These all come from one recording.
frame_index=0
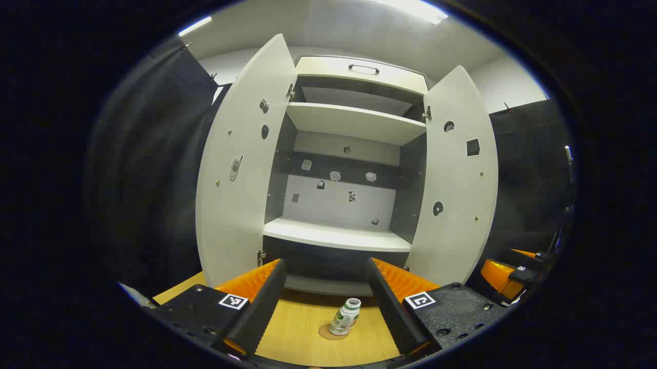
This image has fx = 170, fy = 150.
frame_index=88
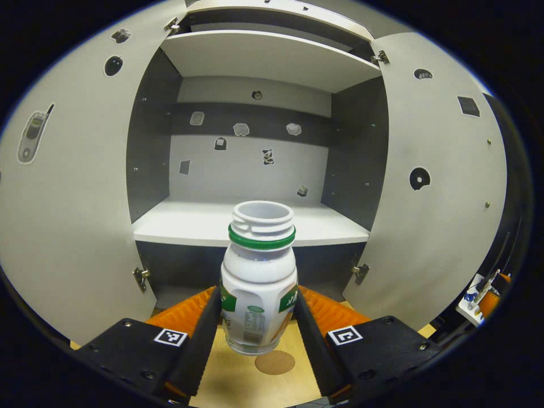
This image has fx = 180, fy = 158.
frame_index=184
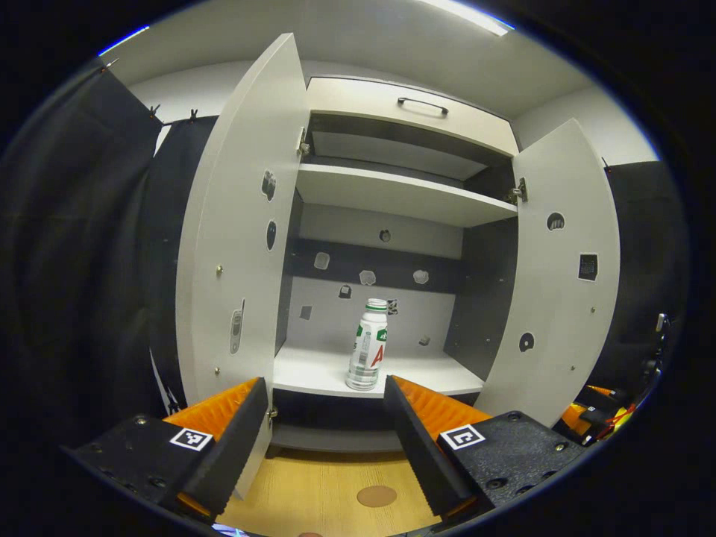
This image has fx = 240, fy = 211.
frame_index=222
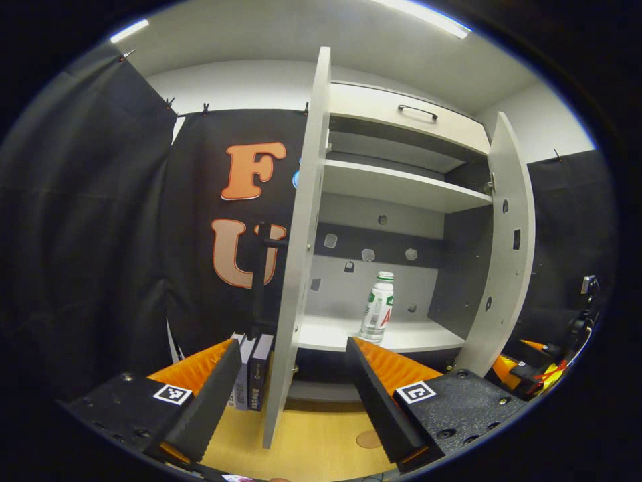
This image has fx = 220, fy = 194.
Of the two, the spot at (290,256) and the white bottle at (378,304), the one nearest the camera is the spot at (290,256).
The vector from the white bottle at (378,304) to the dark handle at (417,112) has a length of 55.5 cm.
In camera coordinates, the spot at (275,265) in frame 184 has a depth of 31.4 cm.
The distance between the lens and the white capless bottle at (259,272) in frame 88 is 8.5 cm.
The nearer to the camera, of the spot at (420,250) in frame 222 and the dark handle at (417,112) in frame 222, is the dark handle at (417,112) in frame 222.
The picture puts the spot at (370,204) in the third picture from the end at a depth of 36.1 cm.
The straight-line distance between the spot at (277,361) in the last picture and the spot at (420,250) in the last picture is 67.9 cm.
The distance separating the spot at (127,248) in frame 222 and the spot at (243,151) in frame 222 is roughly 69.2 cm.
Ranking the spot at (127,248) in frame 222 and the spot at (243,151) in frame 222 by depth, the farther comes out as the spot at (243,151) in frame 222.
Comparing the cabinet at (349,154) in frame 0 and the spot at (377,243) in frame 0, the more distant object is the cabinet at (349,154) in frame 0.
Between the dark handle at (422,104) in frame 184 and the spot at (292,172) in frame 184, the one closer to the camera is the spot at (292,172) in frame 184.
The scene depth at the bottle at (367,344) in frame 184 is 39.5 cm.
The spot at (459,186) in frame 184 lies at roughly 68.3 cm from the camera.
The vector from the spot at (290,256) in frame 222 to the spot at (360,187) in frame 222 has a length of 47.1 cm.
